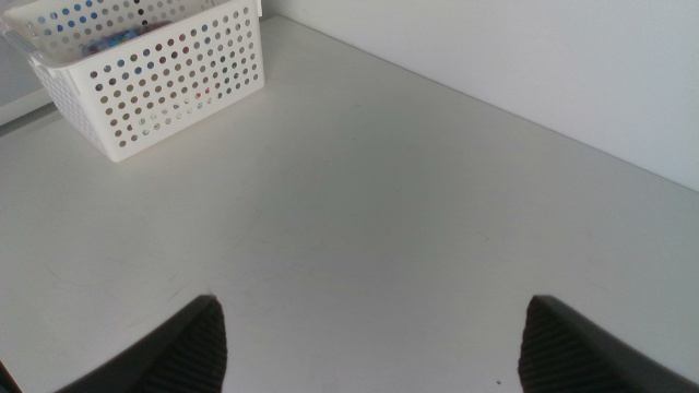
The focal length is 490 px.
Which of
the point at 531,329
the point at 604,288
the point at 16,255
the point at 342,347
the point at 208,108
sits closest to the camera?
the point at 531,329

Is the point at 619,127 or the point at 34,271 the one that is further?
the point at 619,127

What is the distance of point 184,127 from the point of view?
0.649 metres

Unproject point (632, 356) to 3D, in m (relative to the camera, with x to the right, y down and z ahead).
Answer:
(0.050, 0.028, 0.087)

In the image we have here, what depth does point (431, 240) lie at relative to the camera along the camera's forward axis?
516mm

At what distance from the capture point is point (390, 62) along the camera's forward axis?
0.762 meters

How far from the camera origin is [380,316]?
456mm

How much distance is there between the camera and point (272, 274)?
49.0 cm

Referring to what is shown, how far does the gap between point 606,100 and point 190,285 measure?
497mm

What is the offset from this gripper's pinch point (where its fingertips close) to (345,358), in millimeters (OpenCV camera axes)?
(-10, 109, 309)

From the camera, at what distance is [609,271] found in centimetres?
48.4

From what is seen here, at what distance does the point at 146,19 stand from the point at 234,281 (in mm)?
445

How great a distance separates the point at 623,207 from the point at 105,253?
554 millimetres

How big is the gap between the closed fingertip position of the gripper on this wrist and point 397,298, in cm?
35.8

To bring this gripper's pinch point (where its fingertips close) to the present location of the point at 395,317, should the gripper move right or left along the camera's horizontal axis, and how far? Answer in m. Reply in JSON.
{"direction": "right", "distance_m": 0.036}

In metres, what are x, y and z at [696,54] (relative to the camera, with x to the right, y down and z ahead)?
(0.334, -0.137, 0.476)

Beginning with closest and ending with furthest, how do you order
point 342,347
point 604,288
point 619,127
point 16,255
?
point 342,347 < point 604,288 < point 16,255 < point 619,127

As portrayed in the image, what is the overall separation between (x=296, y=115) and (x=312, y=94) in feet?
0.173

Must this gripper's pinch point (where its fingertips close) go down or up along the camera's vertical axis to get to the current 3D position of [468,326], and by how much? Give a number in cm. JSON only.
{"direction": "down", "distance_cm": 8.7}

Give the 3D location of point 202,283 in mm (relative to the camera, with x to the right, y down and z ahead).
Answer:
(-144, 86, 485)

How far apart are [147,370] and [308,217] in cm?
46.1

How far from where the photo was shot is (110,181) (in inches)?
23.19

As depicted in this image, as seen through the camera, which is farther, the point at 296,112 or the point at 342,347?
the point at 296,112

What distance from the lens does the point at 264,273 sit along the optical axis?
49.1 centimetres

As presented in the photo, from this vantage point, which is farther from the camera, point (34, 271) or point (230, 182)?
point (230, 182)

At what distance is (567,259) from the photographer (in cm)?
49.6

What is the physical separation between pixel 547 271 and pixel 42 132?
64.6cm
